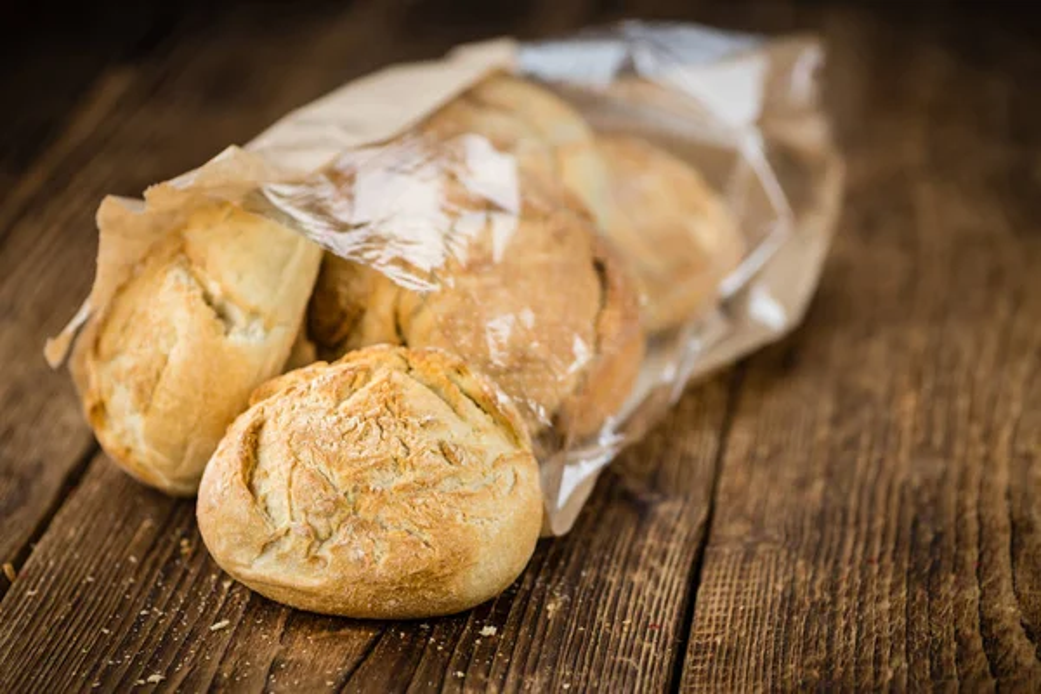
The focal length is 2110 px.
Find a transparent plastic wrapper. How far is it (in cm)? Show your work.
Position in the image: (547, 217)
Edges: (103, 238), (831, 210)
Apparent span = √((831 − 103)² + (238 − 210)²) = 729 px
True span ≈ 23.1 cm
Distance from the camera = focal length × true span / apparent span = 2110 × 23.1 / 729 = 66.9 cm
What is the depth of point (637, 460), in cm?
67.5
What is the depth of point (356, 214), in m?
0.623
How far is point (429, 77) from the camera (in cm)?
69.5
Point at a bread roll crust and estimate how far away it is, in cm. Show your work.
Position in the image: (375, 490)
Edges: (198, 504), (535, 479)
Apparent span = √((535 − 198)² + (504 − 479)²) = 338 px
True span ≈ 9.2 cm
Distance from the camera = focal length × true span / apparent span = 2110 × 9.2 / 338 = 57.4 cm
